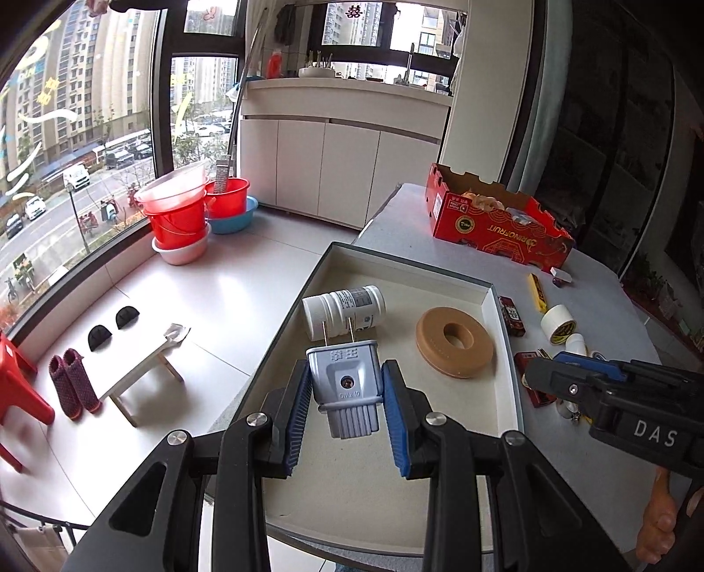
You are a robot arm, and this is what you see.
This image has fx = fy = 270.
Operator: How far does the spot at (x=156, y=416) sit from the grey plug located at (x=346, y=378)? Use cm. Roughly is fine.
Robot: 83 centimetres.
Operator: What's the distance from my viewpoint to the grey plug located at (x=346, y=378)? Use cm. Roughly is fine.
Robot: 11 centimetres.
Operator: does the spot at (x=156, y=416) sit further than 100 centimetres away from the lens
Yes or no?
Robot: No.
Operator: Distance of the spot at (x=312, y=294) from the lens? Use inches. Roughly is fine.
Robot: 10 inches.
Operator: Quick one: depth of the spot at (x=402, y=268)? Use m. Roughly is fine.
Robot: 0.31 metres.
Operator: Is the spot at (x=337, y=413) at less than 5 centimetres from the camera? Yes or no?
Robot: No.
